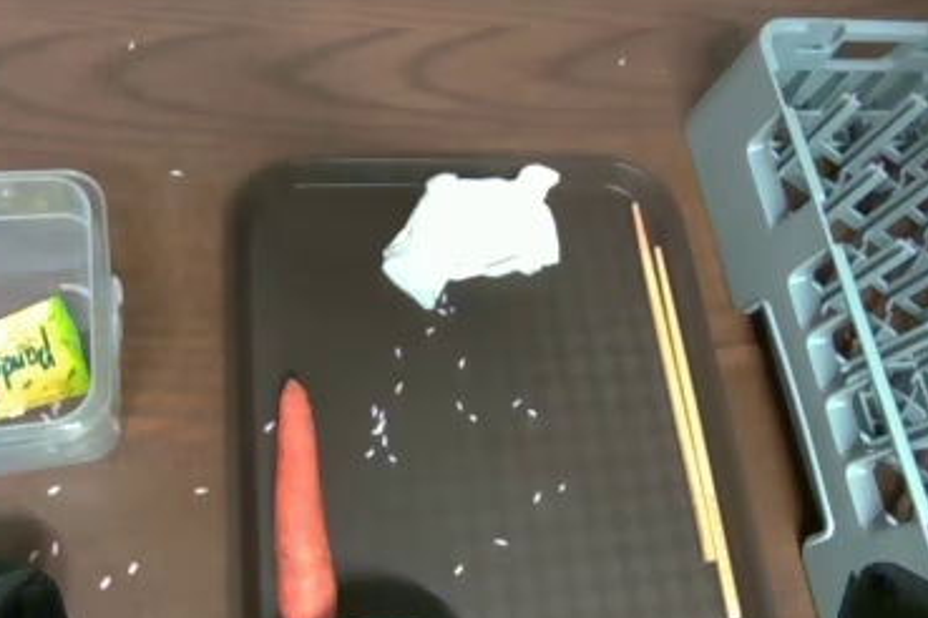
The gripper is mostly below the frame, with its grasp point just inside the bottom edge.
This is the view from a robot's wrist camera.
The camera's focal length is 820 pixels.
Tell me the distance from the camera to the carrot. In centimeters, please.
=> Estimated at 41.2 cm.
In the approach direction, what's the distance between the fingertips and the black tray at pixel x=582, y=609, in centimeters?
=> I'd say 26.9 cm.
so is the carrot left of the tool tip or what
=> yes
In the left-right direction, how far is the black tray from the fingers, in centimeters?
=> 7.0 cm right, more or less.
